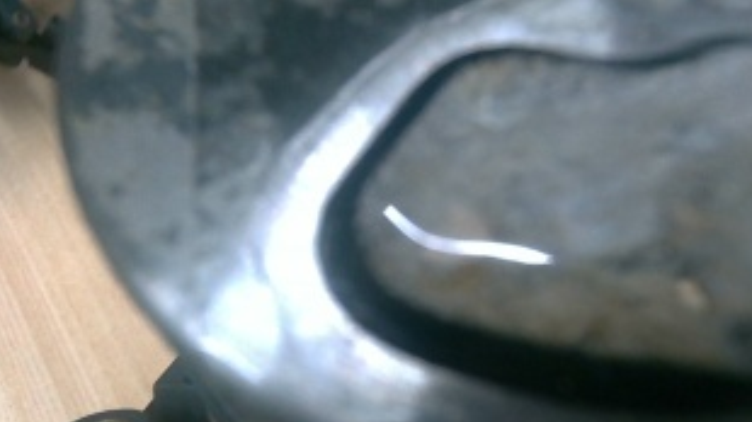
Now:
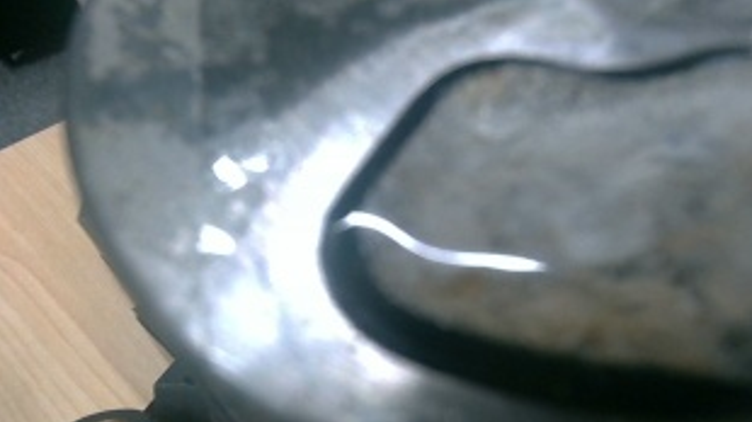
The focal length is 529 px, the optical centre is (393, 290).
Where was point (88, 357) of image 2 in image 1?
out of view
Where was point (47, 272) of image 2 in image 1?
out of view
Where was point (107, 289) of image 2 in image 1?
out of view
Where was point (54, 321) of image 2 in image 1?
out of view
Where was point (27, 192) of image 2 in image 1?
out of view
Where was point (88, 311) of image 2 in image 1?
out of view
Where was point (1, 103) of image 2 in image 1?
out of view
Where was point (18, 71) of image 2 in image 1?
out of view
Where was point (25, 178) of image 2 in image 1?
out of view
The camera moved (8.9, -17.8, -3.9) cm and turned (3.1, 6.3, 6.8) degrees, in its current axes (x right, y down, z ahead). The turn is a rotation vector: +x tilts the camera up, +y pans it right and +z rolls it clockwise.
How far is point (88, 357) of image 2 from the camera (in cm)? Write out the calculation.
Same point in image 1: out of view, so can't triangulate
Depth by eye ~ 31.1 cm
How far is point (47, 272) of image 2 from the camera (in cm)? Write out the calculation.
Same point in image 1: out of view, so can't triangulate
Depth by eye ~ 34.1 cm
